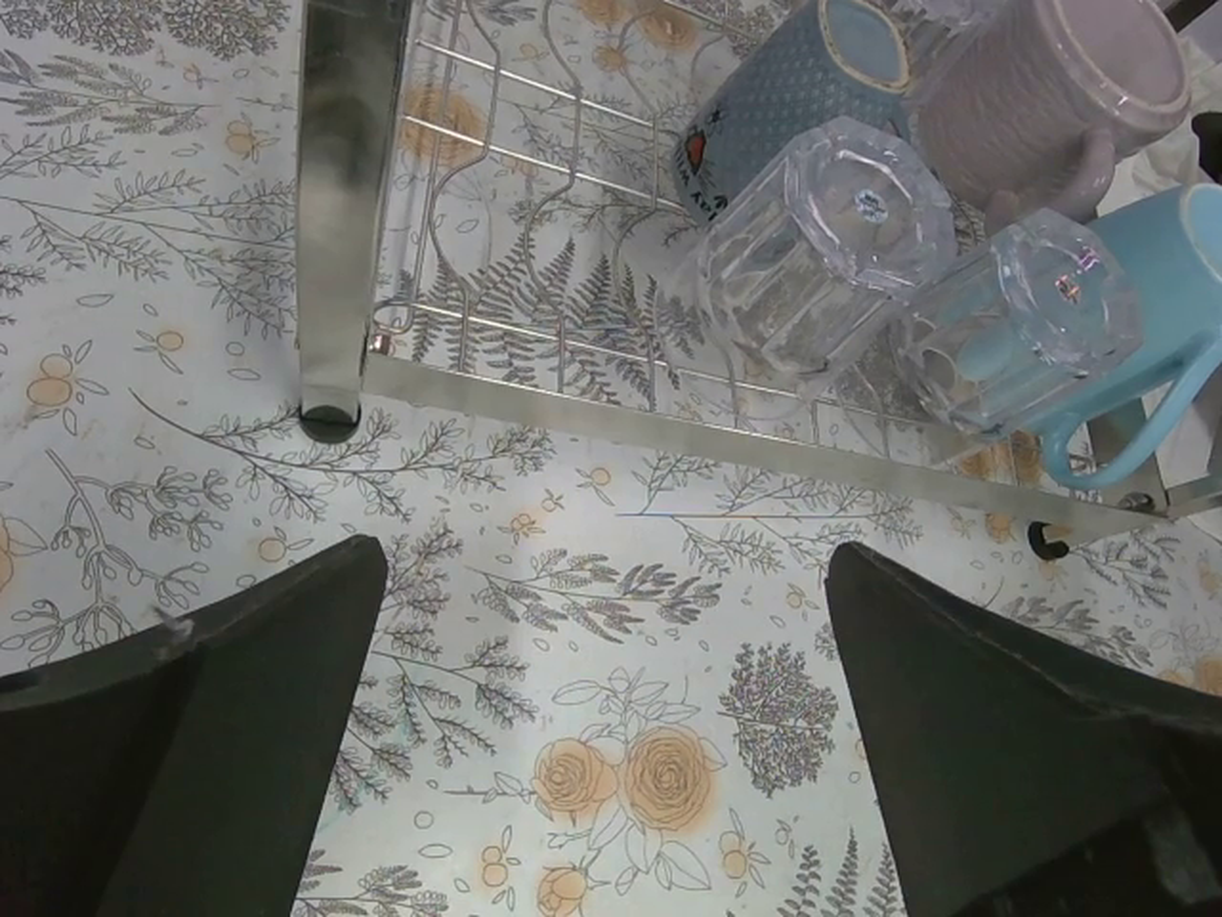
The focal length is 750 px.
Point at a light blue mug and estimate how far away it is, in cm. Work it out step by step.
Location: (1165, 237)
Edge pixels: (1098, 487), (1187, 187)
Size in pixels = √((1187 − 1098)² + (487 − 187)²) = 313 px
Physical size ≈ 12.4 cm
Depth = focal length × physical size ÷ size in pixels = 750 × 12.4 ÷ 313 = 29.7 cm
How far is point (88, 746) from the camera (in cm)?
6.9
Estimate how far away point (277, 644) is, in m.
0.107
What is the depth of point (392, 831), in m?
0.254
